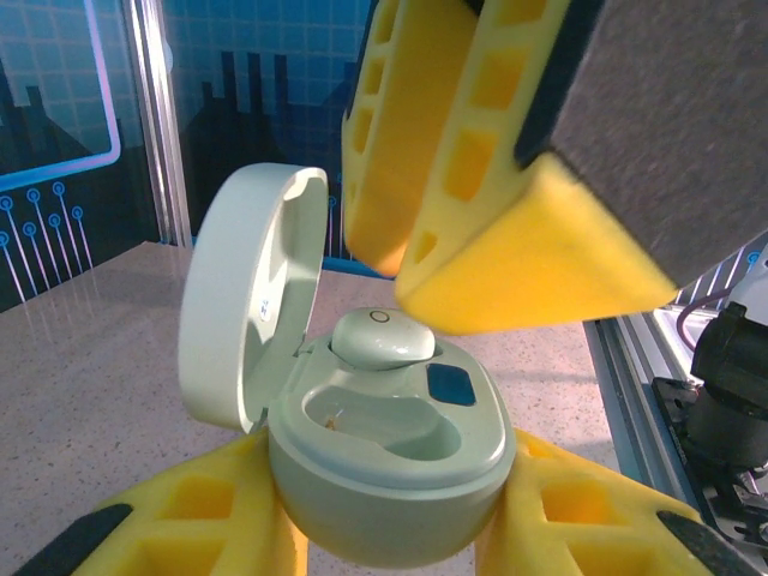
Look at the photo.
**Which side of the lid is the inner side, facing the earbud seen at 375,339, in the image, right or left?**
right

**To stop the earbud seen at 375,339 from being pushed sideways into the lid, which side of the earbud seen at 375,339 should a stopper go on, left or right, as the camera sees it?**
left

